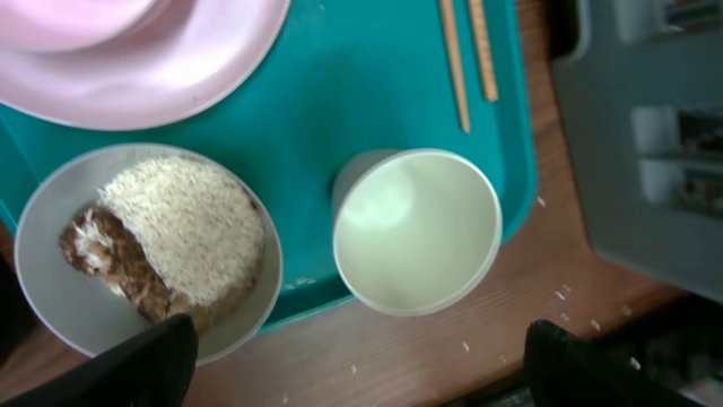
Identify whether the smaller pink dish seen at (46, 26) is left or right of the gripper in the image.
Answer: left
Would a 9.1 inches advance of the TCP along its approach vector fall short of the smaller pink dish?
Answer: nope
Compute the lateral displacement of the white bowl seen at (92, 317) from the center of the fingertips. [inches] A rough figure will do. Number only. Count right as positive.
Answer: -5
Moving forward 6 inches along where it's aimed, does the hand stay short of the white bowl seen at (92, 317)?
Answer: nope
